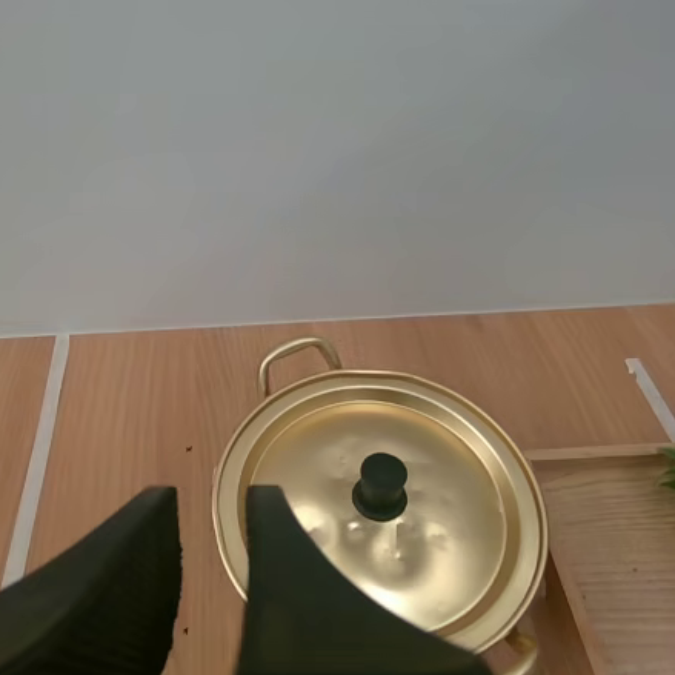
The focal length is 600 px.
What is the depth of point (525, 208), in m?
0.420
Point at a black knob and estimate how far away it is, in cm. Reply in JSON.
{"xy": [380, 489], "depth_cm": 28.4}
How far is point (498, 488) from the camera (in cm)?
31.8
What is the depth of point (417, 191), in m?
0.404
